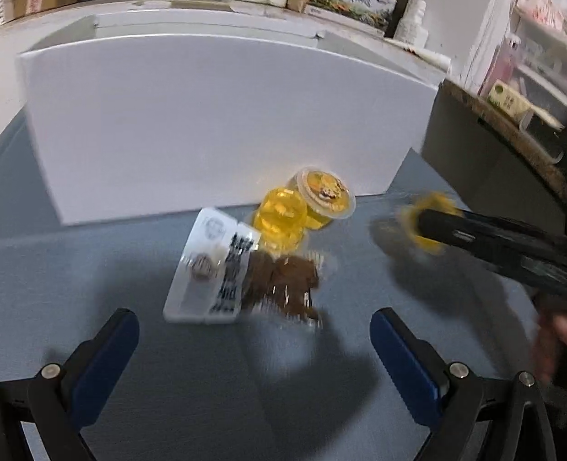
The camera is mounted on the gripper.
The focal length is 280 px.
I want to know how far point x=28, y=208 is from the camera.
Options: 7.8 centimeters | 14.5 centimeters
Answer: 14.5 centimeters
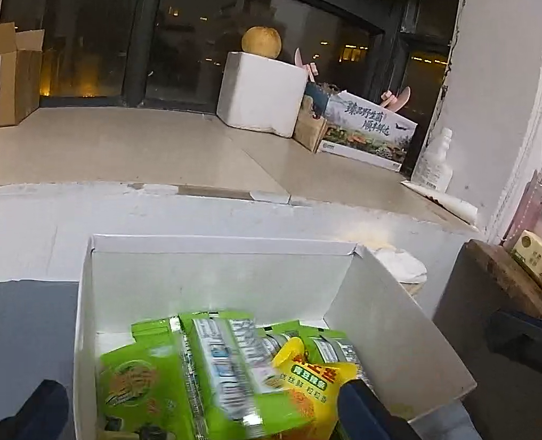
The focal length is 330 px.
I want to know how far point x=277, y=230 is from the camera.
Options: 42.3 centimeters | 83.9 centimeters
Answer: 42.3 centimeters
